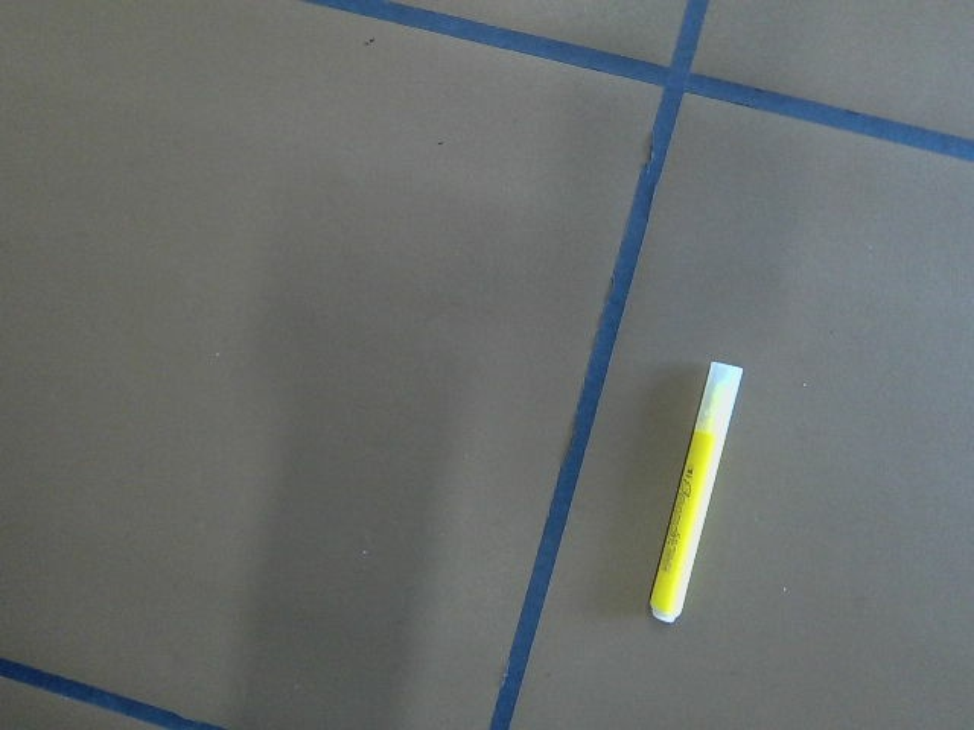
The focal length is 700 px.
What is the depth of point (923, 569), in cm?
35.4
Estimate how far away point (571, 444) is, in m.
0.365
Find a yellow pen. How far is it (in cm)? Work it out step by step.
Location: (694, 493)
Edges: (661, 620), (726, 365)
Apparent span = √((726 − 661)² + (620 − 365)²) = 263 px
True span ≈ 13.2 cm
Distance from the camera = focal length × true span / apparent span = 700 × 13.2 / 263 = 35.1 cm
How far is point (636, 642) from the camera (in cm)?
36.4
